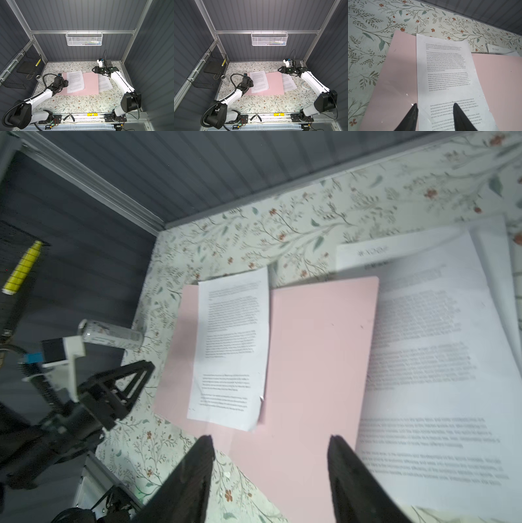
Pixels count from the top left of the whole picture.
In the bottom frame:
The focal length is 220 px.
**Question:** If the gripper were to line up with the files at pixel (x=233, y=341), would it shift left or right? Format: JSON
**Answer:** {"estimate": "left"}

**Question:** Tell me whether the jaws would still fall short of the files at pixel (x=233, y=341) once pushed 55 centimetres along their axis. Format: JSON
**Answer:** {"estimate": false}

